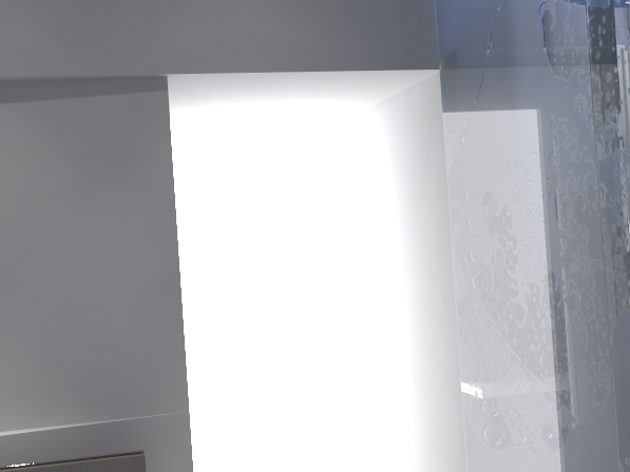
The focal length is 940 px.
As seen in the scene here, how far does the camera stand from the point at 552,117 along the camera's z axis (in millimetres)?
2500

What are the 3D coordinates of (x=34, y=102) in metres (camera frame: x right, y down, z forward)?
(-0.89, -0.42, 2.96)

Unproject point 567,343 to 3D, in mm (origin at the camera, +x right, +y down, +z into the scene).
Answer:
(673, 289, 2499)

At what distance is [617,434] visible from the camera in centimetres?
224

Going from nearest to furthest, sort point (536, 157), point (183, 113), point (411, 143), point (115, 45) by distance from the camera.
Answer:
point (536, 157) < point (115, 45) < point (411, 143) < point (183, 113)

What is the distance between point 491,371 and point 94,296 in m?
1.29

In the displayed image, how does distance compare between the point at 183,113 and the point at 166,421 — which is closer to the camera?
the point at 166,421

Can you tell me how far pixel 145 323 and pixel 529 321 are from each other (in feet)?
3.97

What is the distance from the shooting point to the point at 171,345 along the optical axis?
3040mm

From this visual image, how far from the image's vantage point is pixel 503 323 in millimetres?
2875

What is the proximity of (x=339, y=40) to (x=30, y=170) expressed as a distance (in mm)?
1108

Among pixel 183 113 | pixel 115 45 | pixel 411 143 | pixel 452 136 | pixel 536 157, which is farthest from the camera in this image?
pixel 183 113

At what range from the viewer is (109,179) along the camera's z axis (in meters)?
3.00

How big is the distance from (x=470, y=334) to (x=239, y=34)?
126 centimetres

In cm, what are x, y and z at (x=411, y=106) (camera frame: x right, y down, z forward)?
(37, -50, 362)

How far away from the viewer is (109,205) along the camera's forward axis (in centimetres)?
300

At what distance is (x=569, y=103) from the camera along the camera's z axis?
2.41m

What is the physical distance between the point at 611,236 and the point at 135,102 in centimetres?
158

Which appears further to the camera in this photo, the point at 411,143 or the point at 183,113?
the point at 183,113

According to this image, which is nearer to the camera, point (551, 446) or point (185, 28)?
point (551, 446)

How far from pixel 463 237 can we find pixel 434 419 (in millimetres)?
836

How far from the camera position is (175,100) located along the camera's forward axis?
3.56 metres

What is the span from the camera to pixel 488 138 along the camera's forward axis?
114 inches
